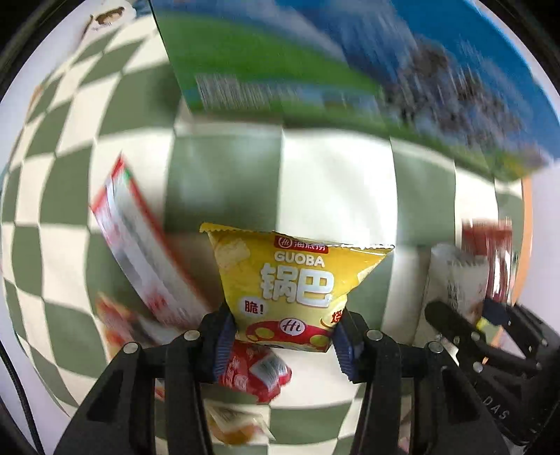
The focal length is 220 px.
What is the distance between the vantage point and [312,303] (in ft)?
0.271

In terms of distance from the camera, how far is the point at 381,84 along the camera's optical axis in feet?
0.258

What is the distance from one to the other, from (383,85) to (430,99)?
0.030 metres

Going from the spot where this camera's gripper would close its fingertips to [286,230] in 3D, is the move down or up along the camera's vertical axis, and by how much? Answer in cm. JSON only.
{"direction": "up", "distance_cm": 3.8}

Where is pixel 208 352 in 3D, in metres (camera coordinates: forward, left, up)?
(0.069, 0.028, -0.044)

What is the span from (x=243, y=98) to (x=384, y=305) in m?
0.148

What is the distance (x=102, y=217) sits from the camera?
0.348 ft

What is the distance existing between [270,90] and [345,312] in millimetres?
117

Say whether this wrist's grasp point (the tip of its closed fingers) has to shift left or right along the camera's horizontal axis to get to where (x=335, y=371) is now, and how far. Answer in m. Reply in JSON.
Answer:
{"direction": "right", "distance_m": 0.037}

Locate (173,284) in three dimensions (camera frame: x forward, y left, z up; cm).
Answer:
(11.4, 6.4, -2.8)

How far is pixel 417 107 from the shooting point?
8.8cm

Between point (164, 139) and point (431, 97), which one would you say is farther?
point (164, 139)

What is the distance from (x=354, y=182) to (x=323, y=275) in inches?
2.54

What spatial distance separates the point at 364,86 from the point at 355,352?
4.76 inches

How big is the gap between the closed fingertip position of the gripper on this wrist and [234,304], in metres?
0.047

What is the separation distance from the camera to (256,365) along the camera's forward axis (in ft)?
0.353

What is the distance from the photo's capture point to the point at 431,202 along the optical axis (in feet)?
0.396

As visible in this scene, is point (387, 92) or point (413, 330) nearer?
point (387, 92)

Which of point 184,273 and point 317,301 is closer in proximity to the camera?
point 317,301

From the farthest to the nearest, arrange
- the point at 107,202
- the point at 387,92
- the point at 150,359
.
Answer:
the point at 107,202 → the point at 387,92 → the point at 150,359

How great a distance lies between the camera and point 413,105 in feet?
0.286

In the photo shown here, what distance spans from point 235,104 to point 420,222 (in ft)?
0.446

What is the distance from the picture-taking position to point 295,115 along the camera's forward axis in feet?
0.377

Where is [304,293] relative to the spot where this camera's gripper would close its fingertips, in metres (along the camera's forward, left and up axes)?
(-0.048, -0.009, 0.012)

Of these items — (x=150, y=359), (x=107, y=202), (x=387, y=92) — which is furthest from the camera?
(x=107, y=202)

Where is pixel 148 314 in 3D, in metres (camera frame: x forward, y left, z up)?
(0.112, 0.085, -0.050)

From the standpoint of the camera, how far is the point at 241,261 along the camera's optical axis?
84 millimetres
